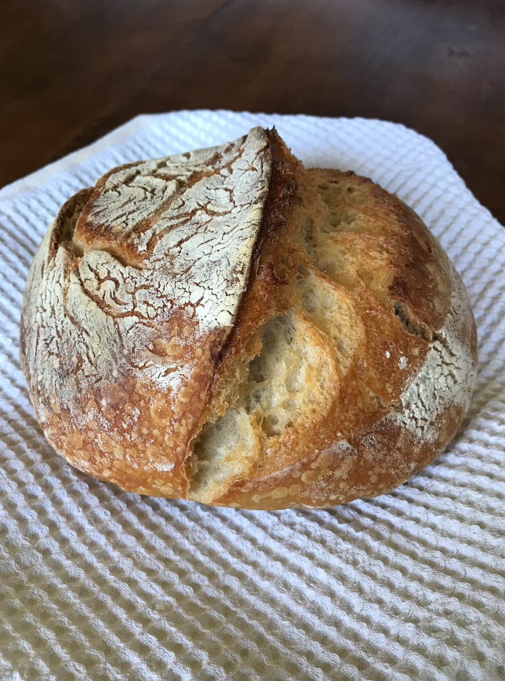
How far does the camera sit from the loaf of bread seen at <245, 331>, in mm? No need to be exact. 329 millimetres
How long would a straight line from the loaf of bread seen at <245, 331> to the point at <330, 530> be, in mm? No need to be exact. 114 millimetres
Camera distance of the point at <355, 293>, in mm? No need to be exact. 348 millimetres
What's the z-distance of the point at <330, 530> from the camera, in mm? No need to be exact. 357 millimetres
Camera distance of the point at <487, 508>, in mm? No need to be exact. 341 millimetres
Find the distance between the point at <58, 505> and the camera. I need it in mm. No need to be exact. 364 millimetres
